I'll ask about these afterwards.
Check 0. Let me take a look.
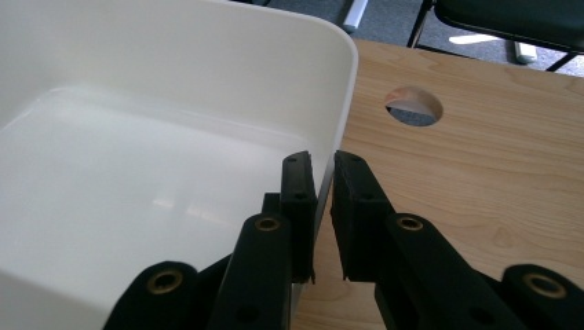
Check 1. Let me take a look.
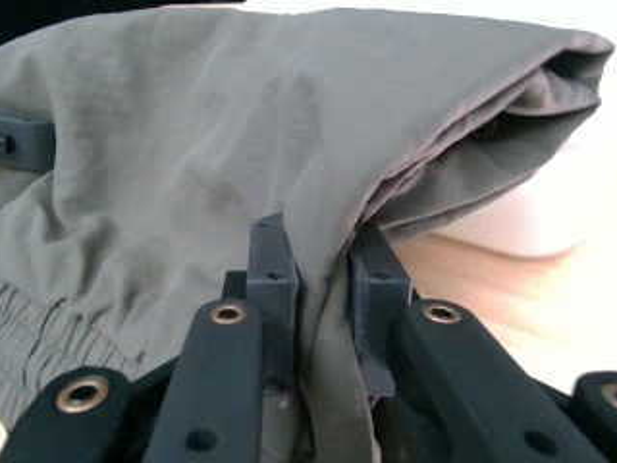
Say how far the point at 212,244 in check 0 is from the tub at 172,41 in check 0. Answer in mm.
139 mm.

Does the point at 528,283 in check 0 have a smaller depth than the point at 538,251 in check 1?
Yep.

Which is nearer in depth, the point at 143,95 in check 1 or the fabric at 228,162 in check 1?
The fabric at 228,162 in check 1.

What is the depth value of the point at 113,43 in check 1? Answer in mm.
171 mm.

